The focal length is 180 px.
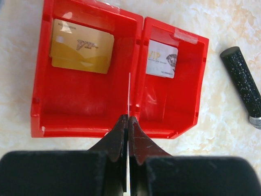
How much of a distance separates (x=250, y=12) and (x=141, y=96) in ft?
1.32

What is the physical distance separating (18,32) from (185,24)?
29.7cm

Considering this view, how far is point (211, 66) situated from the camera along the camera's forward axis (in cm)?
39.8

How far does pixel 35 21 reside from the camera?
24.8 centimetres

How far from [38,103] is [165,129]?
0.675 feet

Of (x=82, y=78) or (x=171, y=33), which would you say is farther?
(x=82, y=78)

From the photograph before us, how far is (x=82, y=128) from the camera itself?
24.4cm

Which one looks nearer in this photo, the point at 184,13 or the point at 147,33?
the point at 147,33

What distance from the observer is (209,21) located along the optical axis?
0.38 meters

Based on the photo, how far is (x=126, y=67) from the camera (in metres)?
0.24

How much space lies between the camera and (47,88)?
259 mm

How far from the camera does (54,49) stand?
25.0cm

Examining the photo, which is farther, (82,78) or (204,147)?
(204,147)

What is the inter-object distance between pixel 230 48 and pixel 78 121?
1.188 feet

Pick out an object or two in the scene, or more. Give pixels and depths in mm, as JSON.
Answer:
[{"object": "gold card", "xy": [82, 50], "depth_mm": 268}, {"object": "thin card", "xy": [129, 94], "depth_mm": 234}, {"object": "red tray", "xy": [87, 127], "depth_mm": 248}, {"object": "silvery card", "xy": [161, 59], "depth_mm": 308}]

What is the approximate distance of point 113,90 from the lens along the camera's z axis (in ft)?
0.92

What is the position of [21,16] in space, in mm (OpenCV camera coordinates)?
(-152, -112, 240)

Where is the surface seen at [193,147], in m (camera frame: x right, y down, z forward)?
(0.142, 0.112, 0.398)
